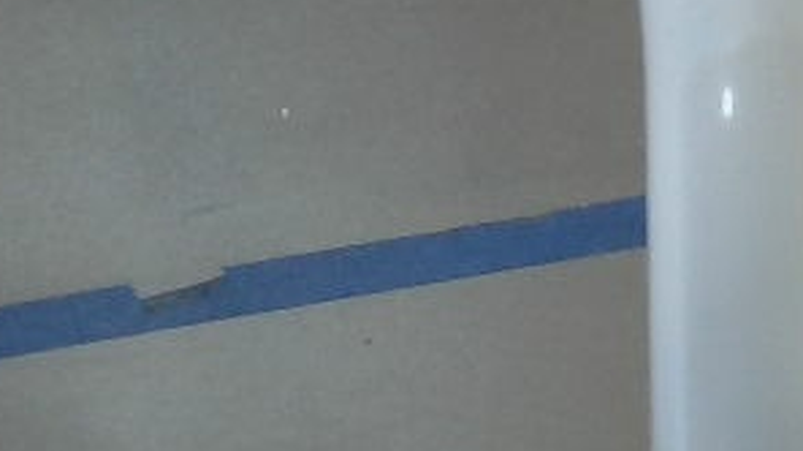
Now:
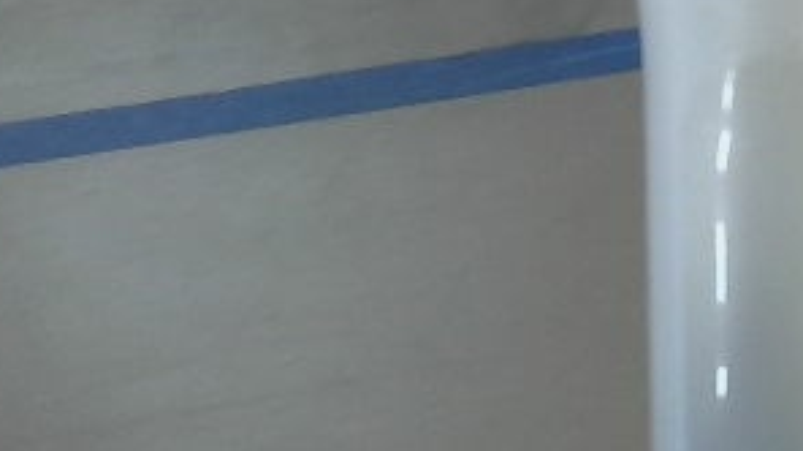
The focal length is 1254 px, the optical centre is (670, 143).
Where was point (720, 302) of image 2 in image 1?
moved
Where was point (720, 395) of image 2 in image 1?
moved
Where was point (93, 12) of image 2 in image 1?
[389, 126]
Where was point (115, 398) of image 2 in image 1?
out of view
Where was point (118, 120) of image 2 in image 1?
[407, 256]
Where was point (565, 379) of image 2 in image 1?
out of view
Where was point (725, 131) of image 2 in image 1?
moved
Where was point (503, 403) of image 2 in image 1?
out of view
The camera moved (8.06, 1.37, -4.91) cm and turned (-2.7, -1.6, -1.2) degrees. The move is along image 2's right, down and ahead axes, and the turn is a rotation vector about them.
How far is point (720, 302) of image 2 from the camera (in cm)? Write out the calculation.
Match in image 1: it moved, so can't triangulate
Estimated depth ≈ 12.6 cm
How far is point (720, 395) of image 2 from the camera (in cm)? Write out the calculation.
Match in image 1: it moved, so can't triangulate
Estimated depth ≈ 12.8 cm
